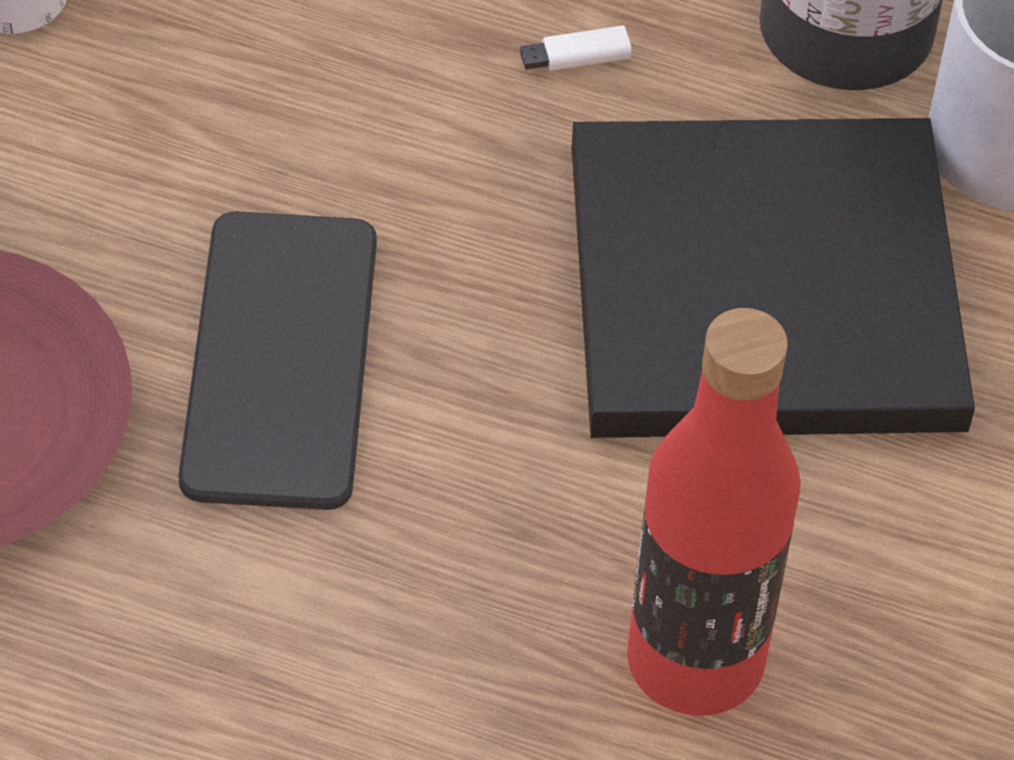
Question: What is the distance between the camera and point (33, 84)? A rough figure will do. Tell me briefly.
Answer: Roughly 1.5 metres.

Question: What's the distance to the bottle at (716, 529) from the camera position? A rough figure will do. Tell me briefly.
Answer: Somewhere near 1.2 metres.

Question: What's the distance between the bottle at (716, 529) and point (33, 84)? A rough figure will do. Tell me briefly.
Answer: About 0.5 metres apart.

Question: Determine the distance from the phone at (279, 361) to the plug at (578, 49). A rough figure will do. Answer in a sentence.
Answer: I get 0.2 metres.

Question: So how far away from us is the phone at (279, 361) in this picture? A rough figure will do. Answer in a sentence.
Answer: The camera is 1.4 metres from the phone at (279, 361).

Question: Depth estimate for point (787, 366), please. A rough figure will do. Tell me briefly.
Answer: Around 1.4 metres.

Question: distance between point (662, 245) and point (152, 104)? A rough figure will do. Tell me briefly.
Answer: About 0.3 metres apart.

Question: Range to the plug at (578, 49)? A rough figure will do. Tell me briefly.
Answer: Maybe 1.5 metres.

